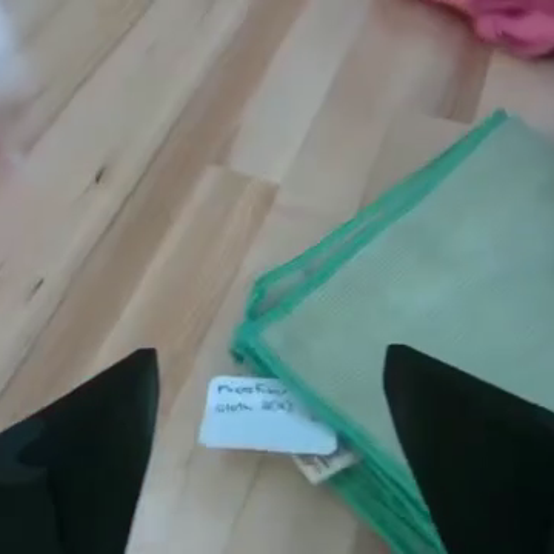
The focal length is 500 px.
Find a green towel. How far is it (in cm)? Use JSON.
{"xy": [456, 271], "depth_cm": 23.6}
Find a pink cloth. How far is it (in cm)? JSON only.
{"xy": [517, 23], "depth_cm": 30.6}
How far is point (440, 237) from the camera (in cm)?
24.5
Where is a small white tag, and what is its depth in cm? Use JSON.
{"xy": [257, 420], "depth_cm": 19.4}
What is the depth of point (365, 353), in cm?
21.5
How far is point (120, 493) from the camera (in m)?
0.081
